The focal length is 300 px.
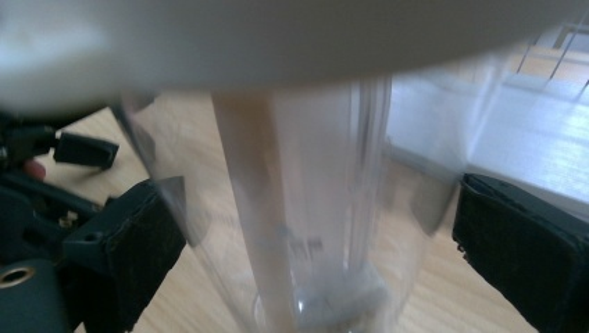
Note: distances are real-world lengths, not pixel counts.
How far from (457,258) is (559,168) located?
0.102 metres

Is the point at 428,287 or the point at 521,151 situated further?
the point at 521,151

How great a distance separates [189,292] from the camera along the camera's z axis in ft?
0.553

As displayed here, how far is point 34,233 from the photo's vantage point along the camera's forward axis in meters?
0.132

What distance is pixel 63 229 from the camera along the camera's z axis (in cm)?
13.4

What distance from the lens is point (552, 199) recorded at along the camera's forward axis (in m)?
0.181

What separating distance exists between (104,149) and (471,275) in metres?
0.268

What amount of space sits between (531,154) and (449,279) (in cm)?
11.9

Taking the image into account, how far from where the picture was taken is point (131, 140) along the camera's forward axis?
11.37 inches

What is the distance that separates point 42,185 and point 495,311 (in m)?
0.228

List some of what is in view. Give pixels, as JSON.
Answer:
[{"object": "cup", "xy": [306, 229]}]

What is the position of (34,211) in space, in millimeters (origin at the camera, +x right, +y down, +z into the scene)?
(-115, 20, 132)

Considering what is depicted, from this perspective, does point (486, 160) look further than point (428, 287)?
Yes

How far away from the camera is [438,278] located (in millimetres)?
158

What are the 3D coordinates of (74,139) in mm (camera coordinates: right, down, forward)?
(-163, -20, 223)

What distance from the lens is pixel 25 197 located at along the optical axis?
0.434 ft

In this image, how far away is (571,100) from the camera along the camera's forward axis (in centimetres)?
24.9

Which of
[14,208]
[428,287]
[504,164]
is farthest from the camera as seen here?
[504,164]
